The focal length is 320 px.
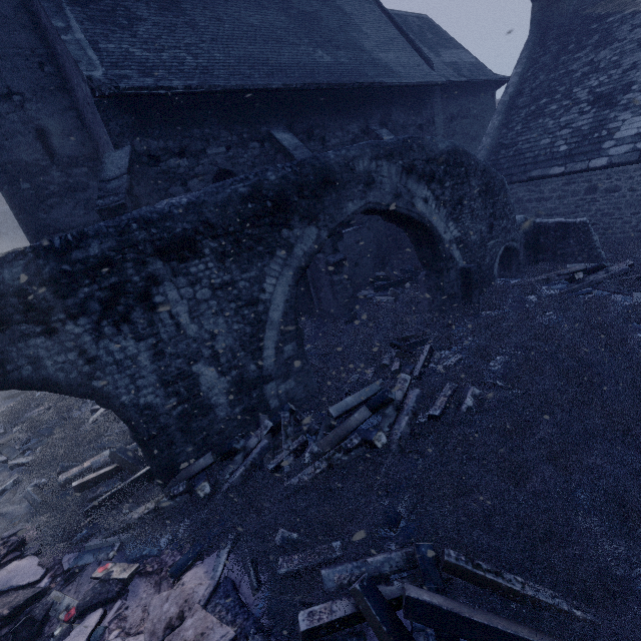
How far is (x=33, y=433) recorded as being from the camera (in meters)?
8.42

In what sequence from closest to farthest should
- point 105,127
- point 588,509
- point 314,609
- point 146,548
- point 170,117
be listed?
point 314,609 → point 588,509 → point 146,548 → point 105,127 → point 170,117

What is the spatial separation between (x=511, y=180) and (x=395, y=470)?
12514 millimetres

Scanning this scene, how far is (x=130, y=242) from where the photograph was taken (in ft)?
14.7

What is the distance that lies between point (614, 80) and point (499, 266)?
7.62 meters

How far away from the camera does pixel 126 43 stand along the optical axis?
307 inches

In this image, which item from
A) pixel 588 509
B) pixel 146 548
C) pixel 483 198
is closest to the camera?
pixel 588 509

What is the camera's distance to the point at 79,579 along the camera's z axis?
4512 millimetres

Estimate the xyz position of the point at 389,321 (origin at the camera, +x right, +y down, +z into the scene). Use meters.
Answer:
(1.99, 0.01, 9.30)

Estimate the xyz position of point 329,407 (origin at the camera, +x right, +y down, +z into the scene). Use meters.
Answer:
(0.16, 1.68, 6.21)

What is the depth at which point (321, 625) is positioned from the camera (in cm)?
305

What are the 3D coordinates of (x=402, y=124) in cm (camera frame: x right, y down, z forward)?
(329, -789, 1291)

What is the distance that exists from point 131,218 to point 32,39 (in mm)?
7897

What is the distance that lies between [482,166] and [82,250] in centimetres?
905

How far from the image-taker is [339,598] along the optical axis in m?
3.29

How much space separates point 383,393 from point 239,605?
3474mm

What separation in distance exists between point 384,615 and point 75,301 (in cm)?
502

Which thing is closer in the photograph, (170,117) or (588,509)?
(588,509)

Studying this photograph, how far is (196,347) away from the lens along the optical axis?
525 centimetres

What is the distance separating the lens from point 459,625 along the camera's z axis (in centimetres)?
287

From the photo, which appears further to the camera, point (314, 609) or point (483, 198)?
point (483, 198)

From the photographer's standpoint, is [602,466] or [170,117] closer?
[602,466]

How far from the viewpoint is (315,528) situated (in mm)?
4148
